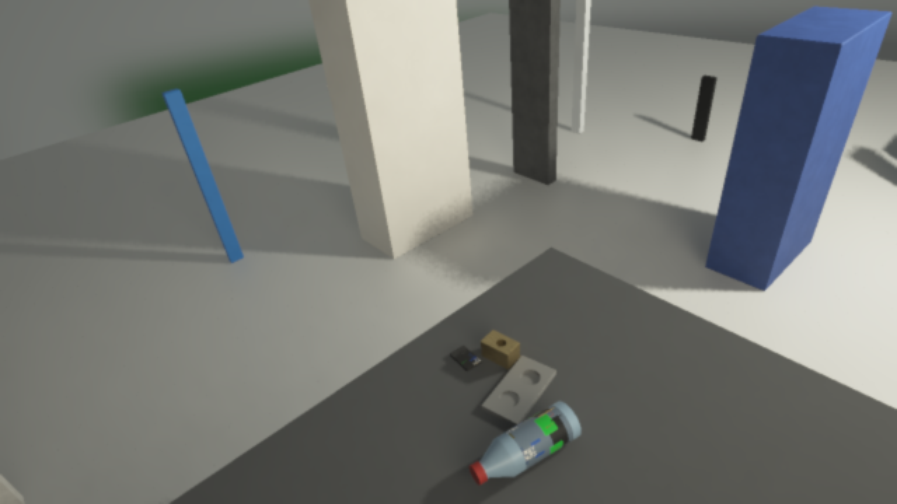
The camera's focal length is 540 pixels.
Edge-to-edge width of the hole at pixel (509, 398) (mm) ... 35
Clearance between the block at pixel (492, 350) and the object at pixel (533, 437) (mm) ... 129
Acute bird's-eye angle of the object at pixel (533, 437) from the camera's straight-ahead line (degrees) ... 63
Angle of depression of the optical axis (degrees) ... 35
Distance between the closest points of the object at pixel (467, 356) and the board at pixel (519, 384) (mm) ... 58
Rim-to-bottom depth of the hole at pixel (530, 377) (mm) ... 8
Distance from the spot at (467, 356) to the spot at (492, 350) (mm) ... 53
